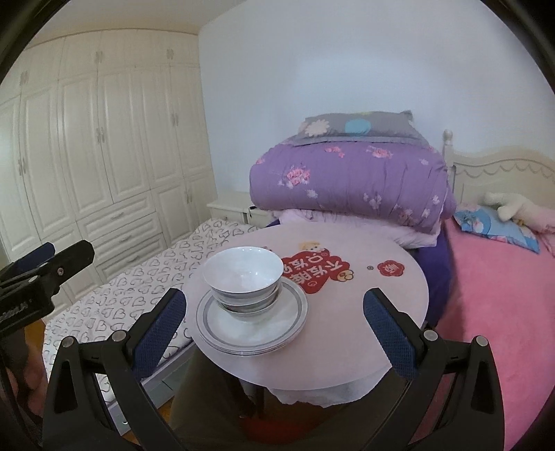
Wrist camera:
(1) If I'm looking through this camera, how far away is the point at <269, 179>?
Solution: It's about 102.9 cm away.
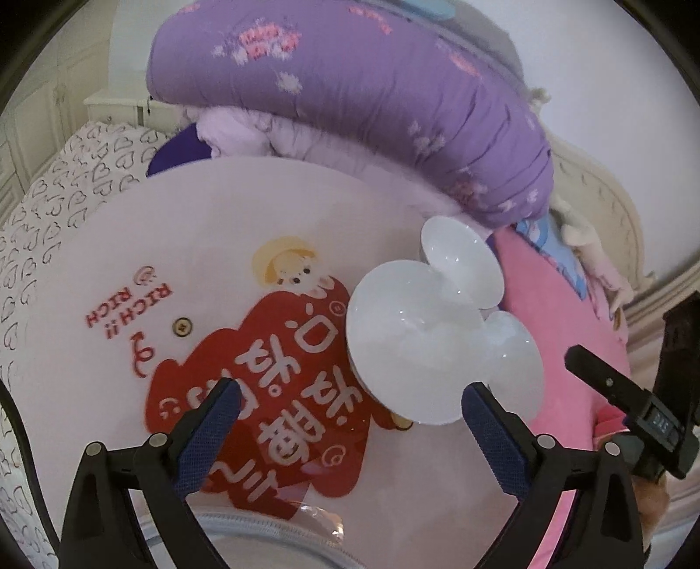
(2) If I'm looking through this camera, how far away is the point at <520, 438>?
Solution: It's about 7.0 cm away.
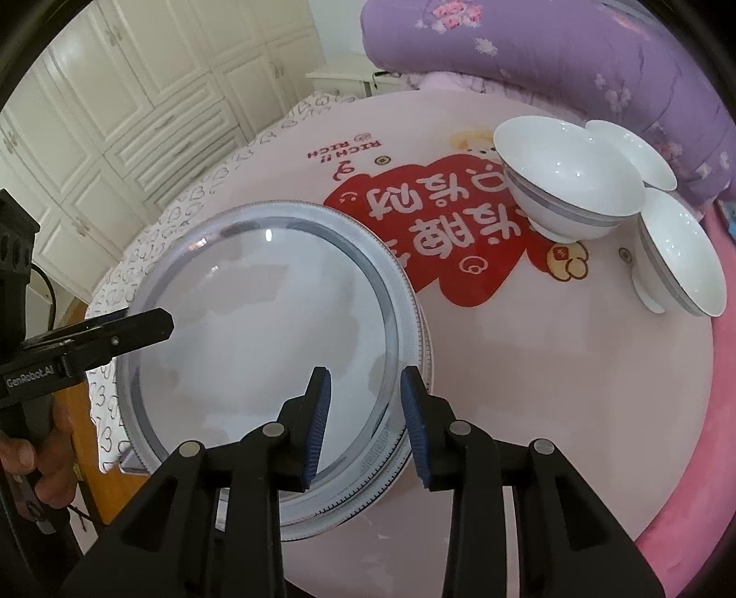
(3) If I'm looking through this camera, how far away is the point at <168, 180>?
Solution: It's about 128.6 cm away.
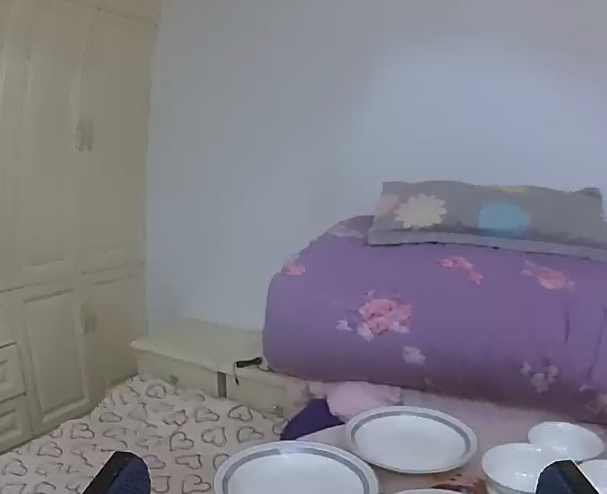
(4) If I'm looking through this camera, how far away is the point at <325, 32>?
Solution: It's about 132.9 cm away.
